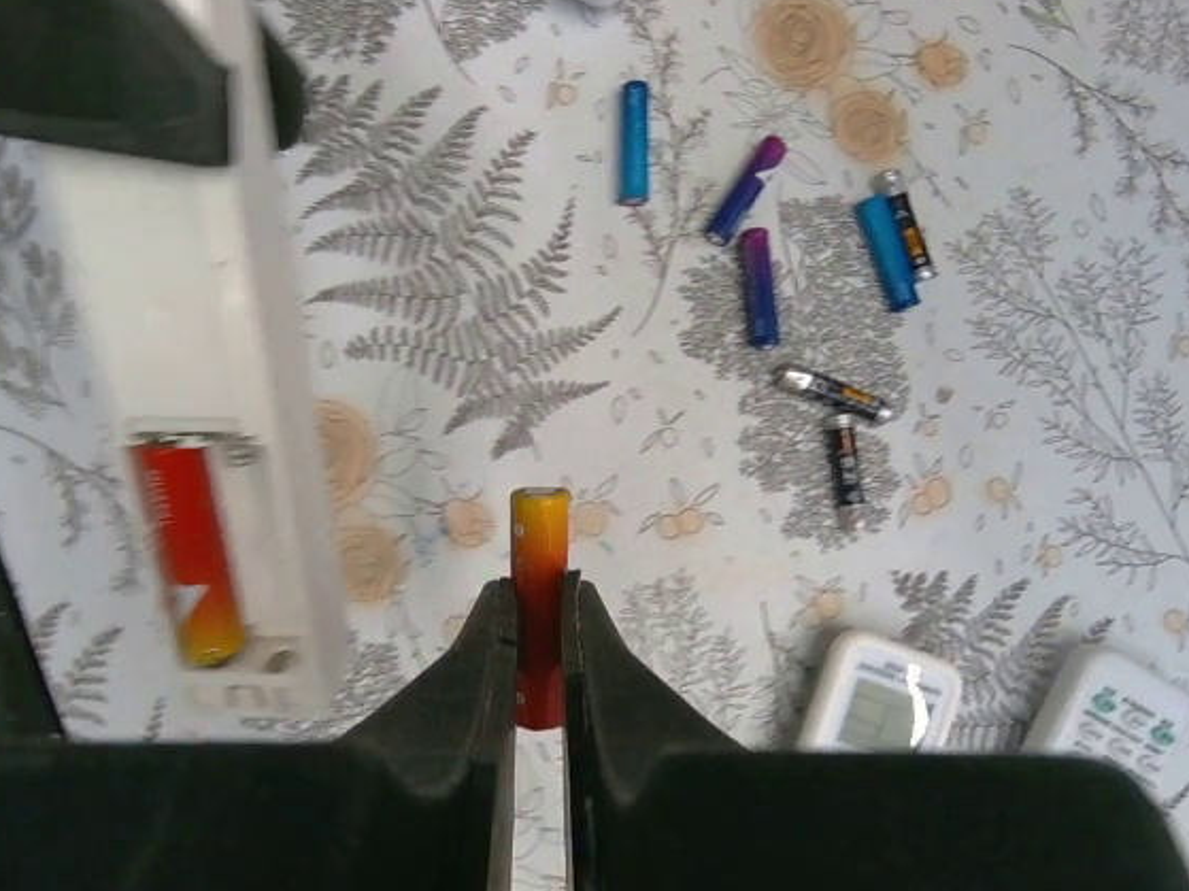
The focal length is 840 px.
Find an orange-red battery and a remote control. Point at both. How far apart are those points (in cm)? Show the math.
Orange-red battery: pixel (541, 530), depth ≈ 14.0 cm
Remote control: pixel (190, 334), depth ≈ 12.8 cm
Offset across the image ≈ 6.2 cm
Depth offset = 14.0 - 12.8 = 1.2 cm
Total distance = sqrt(offset across the image^2 + depth offset^2) = sqrt(6.2^2 + 1.2^2) = 6.3 cm
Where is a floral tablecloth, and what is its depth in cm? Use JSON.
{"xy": [1062, 462], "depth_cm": 31.8}
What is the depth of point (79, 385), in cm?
28.9
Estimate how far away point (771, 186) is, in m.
0.311
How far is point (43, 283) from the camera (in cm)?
28.9
